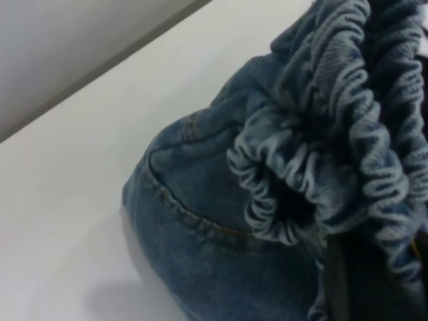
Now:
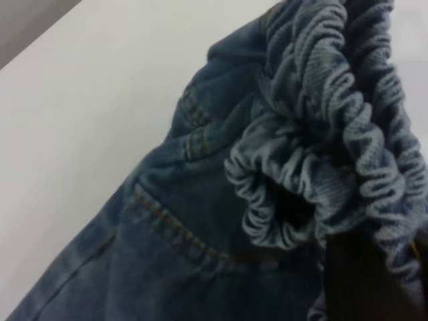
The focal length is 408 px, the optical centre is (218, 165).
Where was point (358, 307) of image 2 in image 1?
on the gripper
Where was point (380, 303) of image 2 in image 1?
on the gripper
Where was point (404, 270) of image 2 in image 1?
on the gripper
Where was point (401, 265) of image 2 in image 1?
on the gripper
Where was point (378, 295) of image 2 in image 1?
on the gripper
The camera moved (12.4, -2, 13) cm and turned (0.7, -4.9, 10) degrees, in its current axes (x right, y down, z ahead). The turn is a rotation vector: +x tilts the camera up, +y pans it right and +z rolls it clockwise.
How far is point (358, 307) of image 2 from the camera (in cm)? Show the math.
Match in image 1: it moves with the camera, so can't triangulate
Depth ~ 8.6 cm
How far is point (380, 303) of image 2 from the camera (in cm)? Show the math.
Match in image 1: it moves with the camera, so can't triangulate
Depth ~ 8.7 cm
